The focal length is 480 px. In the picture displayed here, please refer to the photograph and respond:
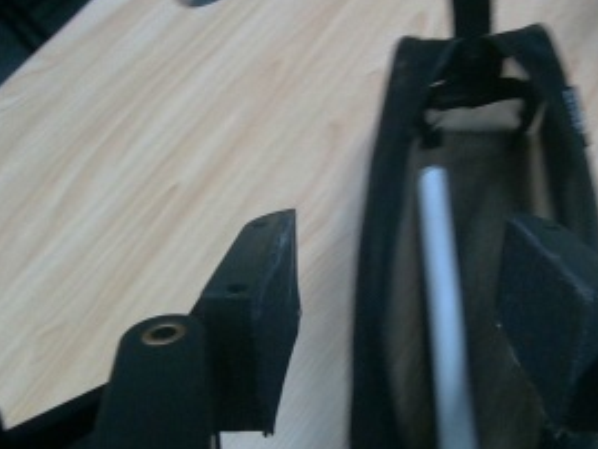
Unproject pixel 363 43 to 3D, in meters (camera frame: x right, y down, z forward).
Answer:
(0.039, -0.108, 0.288)

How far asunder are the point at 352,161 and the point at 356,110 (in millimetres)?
34

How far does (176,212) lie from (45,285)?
7.9 cm

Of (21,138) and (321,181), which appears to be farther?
(21,138)

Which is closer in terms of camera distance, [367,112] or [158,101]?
[367,112]

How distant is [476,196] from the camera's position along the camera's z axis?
0.719 feet

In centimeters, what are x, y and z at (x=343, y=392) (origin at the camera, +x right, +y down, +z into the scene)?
(1.9, 7.0, 19.7)

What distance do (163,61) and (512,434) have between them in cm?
30.0

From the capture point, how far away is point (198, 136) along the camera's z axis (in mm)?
291

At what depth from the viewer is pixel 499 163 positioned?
224mm

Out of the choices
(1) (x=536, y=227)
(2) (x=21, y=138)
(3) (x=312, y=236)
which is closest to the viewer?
(1) (x=536, y=227)

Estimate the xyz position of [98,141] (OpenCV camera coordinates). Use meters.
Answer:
(-0.122, -0.051, 0.314)

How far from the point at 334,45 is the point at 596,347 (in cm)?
25.9

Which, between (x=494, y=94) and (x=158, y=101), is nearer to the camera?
(x=494, y=94)

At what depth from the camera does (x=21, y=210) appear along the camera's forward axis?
12.04 inches

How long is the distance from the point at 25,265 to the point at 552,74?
27.9cm

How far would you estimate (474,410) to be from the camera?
0.587 ft

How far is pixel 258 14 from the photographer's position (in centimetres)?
32.8

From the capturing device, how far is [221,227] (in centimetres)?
25.5

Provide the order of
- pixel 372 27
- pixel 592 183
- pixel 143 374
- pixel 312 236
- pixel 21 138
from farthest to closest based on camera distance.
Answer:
pixel 21 138, pixel 372 27, pixel 312 236, pixel 592 183, pixel 143 374

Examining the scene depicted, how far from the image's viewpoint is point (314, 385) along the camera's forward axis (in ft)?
0.664

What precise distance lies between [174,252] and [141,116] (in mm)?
104

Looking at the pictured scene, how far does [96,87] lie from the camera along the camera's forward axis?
341 millimetres
